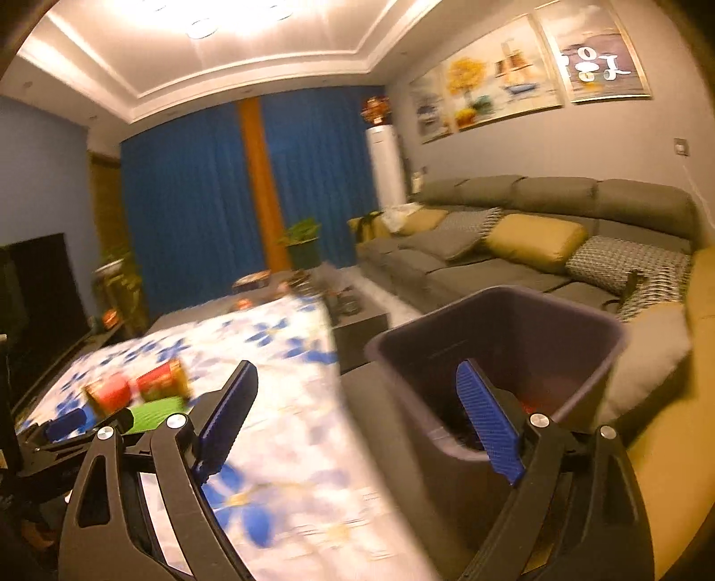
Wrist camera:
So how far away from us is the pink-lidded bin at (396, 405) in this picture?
I can't see the pink-lidded bin here.
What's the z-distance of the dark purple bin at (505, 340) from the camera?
0.37 m.
